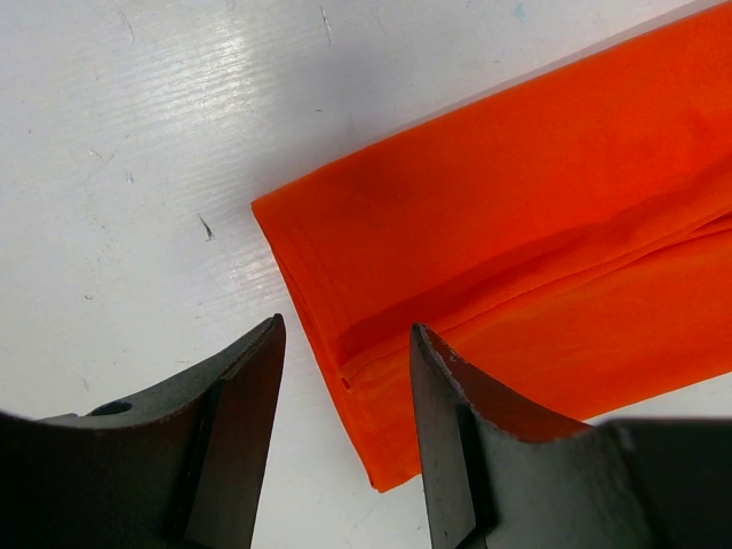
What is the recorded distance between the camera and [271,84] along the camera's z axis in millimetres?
195

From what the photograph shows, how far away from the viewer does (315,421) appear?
0.271 m

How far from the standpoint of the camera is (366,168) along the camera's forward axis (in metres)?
0.211

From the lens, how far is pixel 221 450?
8.7 cm

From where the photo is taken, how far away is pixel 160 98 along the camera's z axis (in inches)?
7.55

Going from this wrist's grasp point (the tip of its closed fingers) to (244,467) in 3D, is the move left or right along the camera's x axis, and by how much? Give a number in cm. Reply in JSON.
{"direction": "left", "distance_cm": 2.2}

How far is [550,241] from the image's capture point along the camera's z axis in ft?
0.782

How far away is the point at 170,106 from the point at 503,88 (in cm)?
15.2

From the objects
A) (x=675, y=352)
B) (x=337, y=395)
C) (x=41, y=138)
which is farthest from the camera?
(x=675, y=352)

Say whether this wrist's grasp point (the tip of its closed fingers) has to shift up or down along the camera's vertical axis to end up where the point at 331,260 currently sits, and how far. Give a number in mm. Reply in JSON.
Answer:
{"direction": "up", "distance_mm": 26}

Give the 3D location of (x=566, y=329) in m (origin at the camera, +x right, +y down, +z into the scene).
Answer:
(0.120, 0.031, 0.265)

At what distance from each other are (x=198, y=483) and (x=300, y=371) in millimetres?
181

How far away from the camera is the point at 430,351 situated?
0.115 m

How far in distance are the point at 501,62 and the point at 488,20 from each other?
1.9 cm

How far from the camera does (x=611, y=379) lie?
285 millimetres

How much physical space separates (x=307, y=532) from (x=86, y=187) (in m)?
0.257

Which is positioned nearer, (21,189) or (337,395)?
(21,189)

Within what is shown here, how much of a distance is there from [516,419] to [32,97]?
0.221 meters

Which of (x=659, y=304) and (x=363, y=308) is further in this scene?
(x=659, y=304)

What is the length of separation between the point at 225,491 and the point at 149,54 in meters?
0.177

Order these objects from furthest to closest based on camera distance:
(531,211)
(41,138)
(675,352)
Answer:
1. (675,352)
2. (531,211)
3. (41,138)

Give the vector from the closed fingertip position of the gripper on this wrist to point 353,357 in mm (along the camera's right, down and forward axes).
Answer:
(0, 25, 92)

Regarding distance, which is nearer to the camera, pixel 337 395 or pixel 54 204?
pixel 54 204

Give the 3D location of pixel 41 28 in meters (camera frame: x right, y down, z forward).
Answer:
(-0.128, -0.099, 0.176)

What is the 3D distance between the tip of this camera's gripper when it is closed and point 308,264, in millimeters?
73

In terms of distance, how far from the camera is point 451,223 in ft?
0.741

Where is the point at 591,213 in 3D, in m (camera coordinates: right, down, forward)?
(0.120, -0.034, 0.235)
